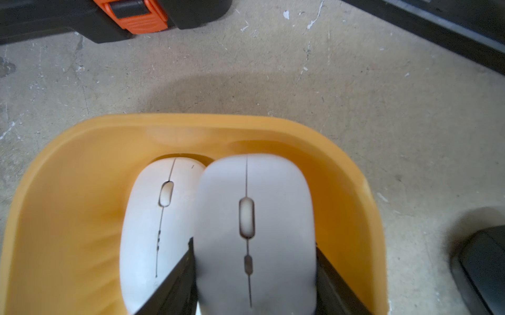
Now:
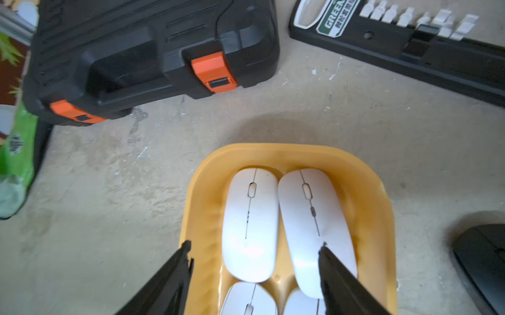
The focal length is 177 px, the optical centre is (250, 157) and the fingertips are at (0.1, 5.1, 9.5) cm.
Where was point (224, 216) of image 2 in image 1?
[121, 240]
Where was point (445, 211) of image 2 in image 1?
[446, 209]
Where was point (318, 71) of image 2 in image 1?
[293, 15]
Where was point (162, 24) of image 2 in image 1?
out of view
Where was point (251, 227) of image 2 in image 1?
[163, 257]
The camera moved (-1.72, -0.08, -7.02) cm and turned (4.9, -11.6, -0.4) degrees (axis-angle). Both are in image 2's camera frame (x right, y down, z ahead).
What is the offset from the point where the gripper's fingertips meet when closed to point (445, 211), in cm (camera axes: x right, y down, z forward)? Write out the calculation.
Same point in image 1: (446, 209)
Lens distortion: small
Corrected for the turn = (446, 209) rotated by (-4.9, 11.6, 0.4) degrees = (561, 248)
Shift in x = 561 - 445 = 116 px
Pixels from centre = 561 - 250 = 311 px
Depth = (focal length * move right - pixels from centre * move ahead) / shift = (177 * (-1.72) - 311 * (-7.02)) / 116 = (-304.44 - (-2183.22)) / 116 = 1878.78 / 116 = 16.2 cm
Right of the camera ~ 17.9 cm
Down from the camera ~ 4.7 cm
From the fingertips = (right, down, depth) - fingertips = (17.9, 4.7, 16.2) - (0.1, 5.1, 9.5) = (17.8, -0.4, 6.7) cm
Between the fingers? no
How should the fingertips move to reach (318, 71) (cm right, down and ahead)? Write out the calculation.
Same point in image 1: (293, 15)
Lens distortion: small
Corrected for the turn = (293, 15) rotated by (-4.9, 11.6, 0.4) degrees = (330, 30)
Shift in y = 30 - 71 = -41 px
Pixels from centre = 30 - 157 = -127 px
Depth = (focal length * move down - pixels from centre * move ahead) / shift = (177 * (-0.08) - (-127) * (-7.02)) / (-41) = (-14.16 - 891.54) / (-41) = -905.7 / (-41) = 22.1 cm
Right of the camera ~ 8.5 cm
Down from the camera ~ -9.9 cm
From the fingertips = (right, down, depth) - fingertips = (8.5, -9.9, 22.1) - (0.1, 5.1, 9.5) = (8.4, -15.0, 12.6) cm
Between the fingers? no
